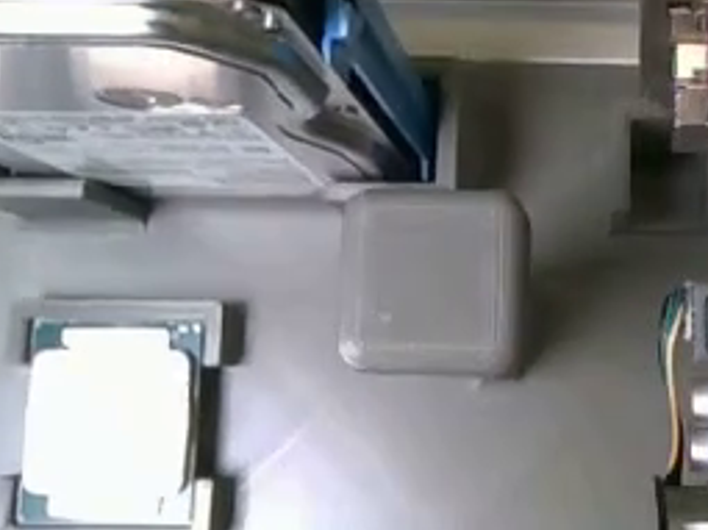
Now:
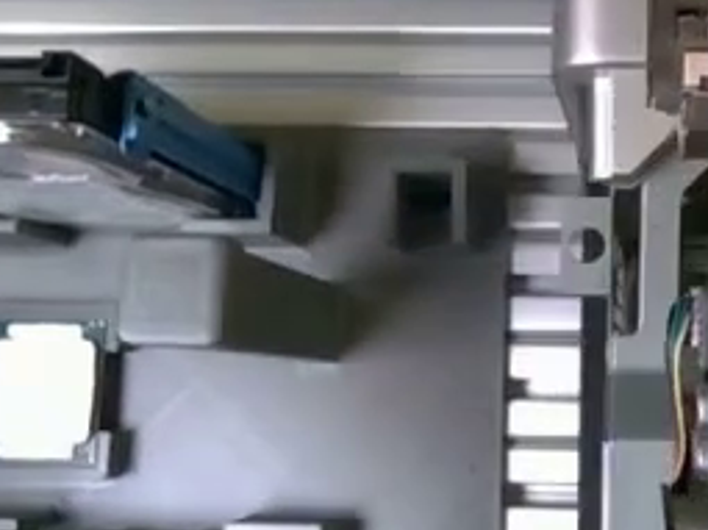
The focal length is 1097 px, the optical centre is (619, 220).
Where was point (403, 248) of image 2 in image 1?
[622, 225]
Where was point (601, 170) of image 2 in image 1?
out of view
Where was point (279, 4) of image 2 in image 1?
out of view
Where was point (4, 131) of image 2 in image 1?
[141, 17]
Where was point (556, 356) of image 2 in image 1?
out of view
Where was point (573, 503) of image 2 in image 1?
out of view
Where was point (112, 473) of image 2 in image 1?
out of view
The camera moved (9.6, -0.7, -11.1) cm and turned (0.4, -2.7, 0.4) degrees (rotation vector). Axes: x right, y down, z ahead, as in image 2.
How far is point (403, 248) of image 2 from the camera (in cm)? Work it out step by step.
In image 1: (622, 225)
Lens distortion: small
Without the rotation = (622, 225) rotated by (-0.4, 2.7, -0.4) degrees = (674, 232)
Parallax in x = 674 − 403 = 271 px
Pixels from centre = 674 − 619 = 55 px
Depth = (focal length × move right − pixels from centre × move ahead) / parallax = (1097 × 9.6 − 55 × (-11.1)) / 271 = (10531.2 − (-610.5)) / 271 = 11141.7 / 271 = 41.1 cm
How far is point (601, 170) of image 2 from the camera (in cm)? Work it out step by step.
In image 1: out of view, so can't triangulate
Depth ≈ 26.9 cm
